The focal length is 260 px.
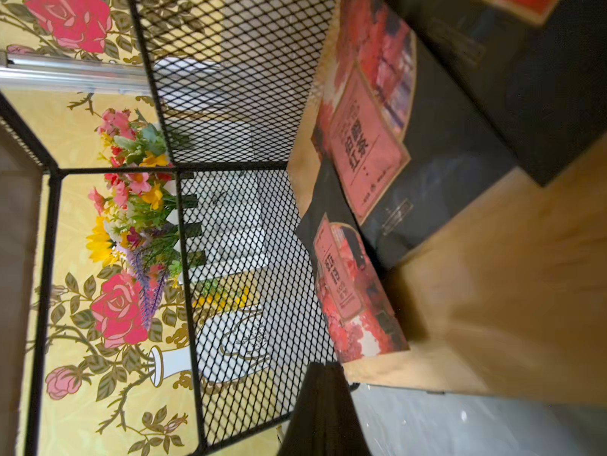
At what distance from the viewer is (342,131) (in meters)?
0.118

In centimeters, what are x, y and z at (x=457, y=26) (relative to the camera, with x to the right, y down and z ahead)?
(4.0, -4.9, 6.4)

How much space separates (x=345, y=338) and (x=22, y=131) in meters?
0.190

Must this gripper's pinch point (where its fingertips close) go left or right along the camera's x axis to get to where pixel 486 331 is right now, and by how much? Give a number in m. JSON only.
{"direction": "right", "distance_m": 0.044}

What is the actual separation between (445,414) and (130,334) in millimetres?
535

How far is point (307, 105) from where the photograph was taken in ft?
0.507

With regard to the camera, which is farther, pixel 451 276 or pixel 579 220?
pixel 451 276

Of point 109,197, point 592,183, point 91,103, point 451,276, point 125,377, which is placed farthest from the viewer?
point 91,103

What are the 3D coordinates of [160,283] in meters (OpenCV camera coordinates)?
(-0.171, 0.062, 0.319)

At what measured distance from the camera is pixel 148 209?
33.0 centimetres

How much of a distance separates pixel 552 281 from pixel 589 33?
0.045 metres

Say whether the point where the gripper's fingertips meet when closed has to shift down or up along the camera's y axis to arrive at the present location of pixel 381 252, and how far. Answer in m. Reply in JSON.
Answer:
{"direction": "up", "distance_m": 0.042}

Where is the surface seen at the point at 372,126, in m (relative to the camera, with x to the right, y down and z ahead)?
(0.027, -0.036, 0.097)

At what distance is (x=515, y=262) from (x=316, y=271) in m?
0.117

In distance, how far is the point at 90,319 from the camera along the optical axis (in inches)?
18.50

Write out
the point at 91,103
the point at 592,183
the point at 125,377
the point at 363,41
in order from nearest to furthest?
the point at 592,183, the point at 363,41, the point at 125,377, the point at 91,103

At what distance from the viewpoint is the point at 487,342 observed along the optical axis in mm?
68

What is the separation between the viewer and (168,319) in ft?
1.646

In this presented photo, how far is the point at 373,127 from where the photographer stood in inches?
3.82

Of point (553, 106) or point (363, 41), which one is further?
point (363, 41)

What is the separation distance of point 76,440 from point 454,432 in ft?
1.886

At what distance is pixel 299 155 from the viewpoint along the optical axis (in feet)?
0.582

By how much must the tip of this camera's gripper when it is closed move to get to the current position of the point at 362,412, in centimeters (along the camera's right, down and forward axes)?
(3.5, 7.1, 8.4)

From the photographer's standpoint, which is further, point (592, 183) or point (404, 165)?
point (404, 165)

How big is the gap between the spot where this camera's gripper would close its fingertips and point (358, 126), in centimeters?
9.2

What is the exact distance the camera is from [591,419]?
6.1cm

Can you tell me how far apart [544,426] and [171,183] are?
14.64 inches
